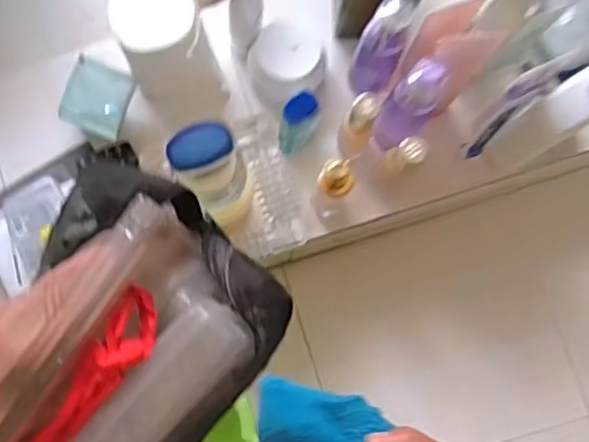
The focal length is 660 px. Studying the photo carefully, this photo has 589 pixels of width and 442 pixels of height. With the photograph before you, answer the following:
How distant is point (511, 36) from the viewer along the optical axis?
62.6 cm

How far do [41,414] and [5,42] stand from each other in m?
0.712

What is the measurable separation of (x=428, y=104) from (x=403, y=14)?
0.086m

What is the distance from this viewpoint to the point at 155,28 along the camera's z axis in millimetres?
638

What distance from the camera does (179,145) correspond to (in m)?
0.526

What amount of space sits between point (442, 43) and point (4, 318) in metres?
0.507

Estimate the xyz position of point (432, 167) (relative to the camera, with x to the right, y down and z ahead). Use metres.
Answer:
(0.145, -0.057, 0.758)

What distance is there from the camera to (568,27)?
71.2 cm

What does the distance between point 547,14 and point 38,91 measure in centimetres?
53.1

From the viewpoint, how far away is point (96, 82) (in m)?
0.684

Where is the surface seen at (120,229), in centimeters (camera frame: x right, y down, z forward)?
(-6.9, 0.3, 25.3)

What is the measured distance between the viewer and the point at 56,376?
10.04 inches

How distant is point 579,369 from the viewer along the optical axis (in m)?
0.796

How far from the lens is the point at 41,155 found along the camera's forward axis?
733 mm

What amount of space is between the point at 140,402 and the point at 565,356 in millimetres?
657

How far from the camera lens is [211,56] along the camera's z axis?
0.719m

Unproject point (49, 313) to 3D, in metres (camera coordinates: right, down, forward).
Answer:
(-0.097, 0.037, 0.250)
